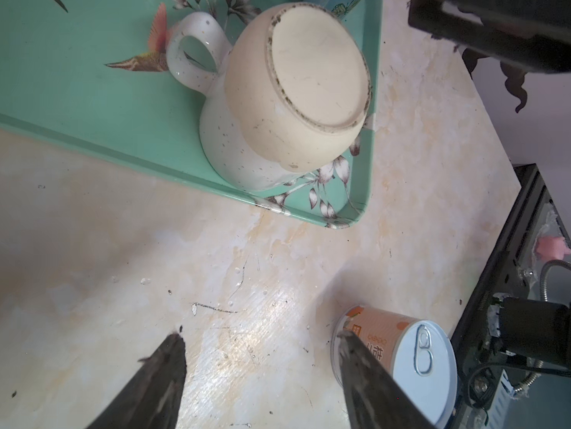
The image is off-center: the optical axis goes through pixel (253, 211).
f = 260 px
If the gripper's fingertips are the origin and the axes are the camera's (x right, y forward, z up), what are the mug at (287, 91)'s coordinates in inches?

(0.6, 1.2, 4.0)

